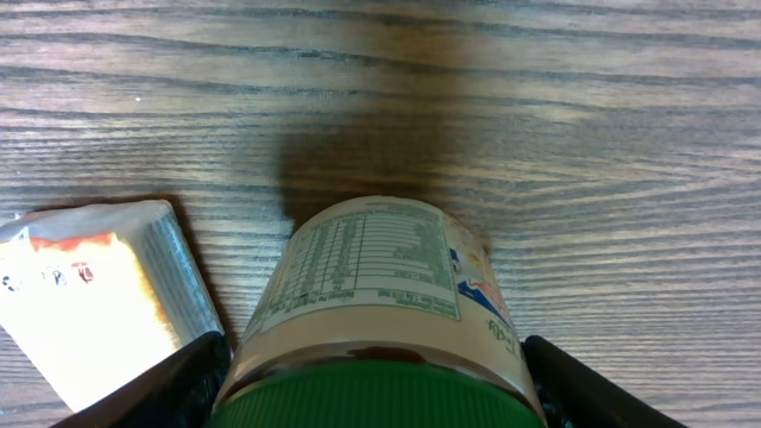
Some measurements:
### How far is the fingertip position from the lid seen at column 365, row 394? [centimeters] Reply in plain English.
It measures 3.9 cm.

